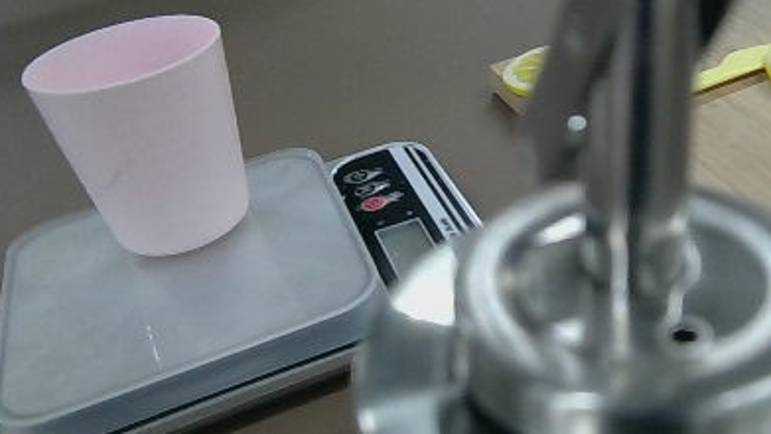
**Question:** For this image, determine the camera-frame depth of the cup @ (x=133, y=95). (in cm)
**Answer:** 33.5

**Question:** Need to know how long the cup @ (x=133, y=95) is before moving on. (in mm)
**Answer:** 102

